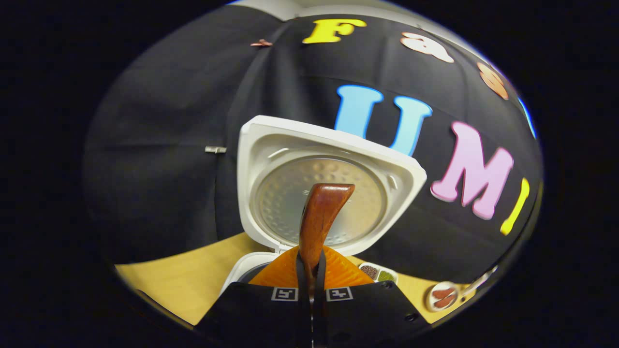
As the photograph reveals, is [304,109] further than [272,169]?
Yes

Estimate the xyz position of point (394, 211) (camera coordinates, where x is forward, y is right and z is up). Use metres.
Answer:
(0.177, 0.110, -0.050)

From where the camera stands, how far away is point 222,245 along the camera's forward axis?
0.342 m

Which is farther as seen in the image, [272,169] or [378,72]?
[378,72]

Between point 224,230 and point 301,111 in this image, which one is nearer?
point 301,111

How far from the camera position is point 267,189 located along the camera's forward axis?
0.584ft

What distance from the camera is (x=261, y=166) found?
16.1cm

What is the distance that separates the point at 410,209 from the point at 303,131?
0.495 m

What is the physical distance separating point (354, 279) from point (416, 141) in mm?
493

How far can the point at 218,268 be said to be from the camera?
0.898 feet

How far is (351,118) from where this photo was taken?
471 mm

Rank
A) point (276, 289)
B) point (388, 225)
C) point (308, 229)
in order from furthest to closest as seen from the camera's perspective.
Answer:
point (388, 225)
point (308, 229)
point (276, 289)

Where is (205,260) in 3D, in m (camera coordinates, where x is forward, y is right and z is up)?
(0.278, -0.277, -0.248)

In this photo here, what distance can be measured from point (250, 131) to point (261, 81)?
58.4cm

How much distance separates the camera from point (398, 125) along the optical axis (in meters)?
0.415

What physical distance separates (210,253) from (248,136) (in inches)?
15.39

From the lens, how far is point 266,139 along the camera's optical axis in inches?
5.42

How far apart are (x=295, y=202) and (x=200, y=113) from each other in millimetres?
817

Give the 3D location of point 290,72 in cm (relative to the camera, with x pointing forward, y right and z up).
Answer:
(47.8, -8.1, 48.1)

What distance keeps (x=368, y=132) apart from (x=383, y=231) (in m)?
0.382

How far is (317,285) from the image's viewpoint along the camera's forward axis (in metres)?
0.071

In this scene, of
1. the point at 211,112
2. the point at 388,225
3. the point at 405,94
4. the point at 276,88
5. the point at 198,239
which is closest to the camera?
the point at 388,225

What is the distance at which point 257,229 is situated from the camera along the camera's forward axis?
20.9 centimetres
